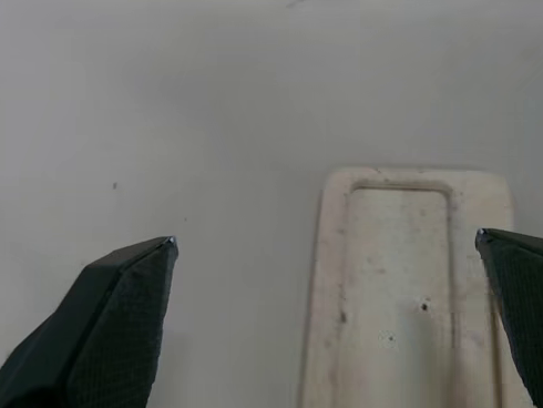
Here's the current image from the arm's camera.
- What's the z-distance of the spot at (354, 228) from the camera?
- ~14.1 cm
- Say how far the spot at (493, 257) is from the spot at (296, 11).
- ~14.1 cm
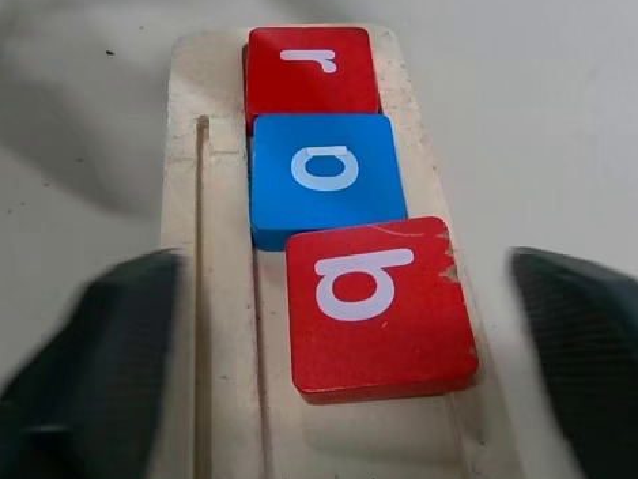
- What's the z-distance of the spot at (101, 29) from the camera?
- ~14.6 cm
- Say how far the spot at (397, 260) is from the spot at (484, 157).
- ~4.6 cm
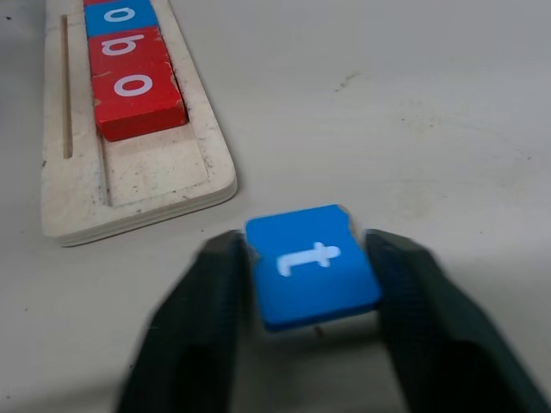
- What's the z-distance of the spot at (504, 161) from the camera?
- ~11.3 cm
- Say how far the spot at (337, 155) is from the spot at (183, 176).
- ~5.3 cm
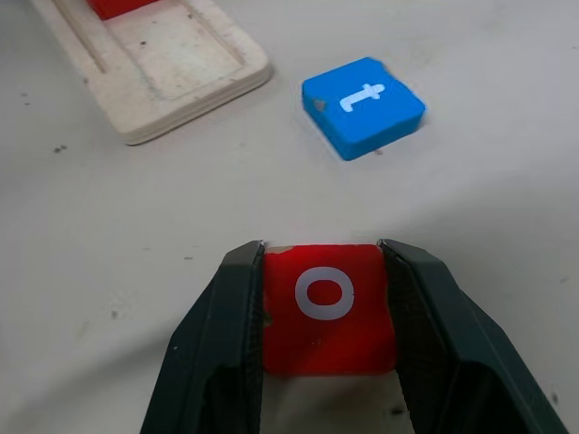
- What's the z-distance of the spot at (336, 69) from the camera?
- ~12.5 cm
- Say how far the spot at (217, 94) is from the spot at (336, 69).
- ~4.2 cm
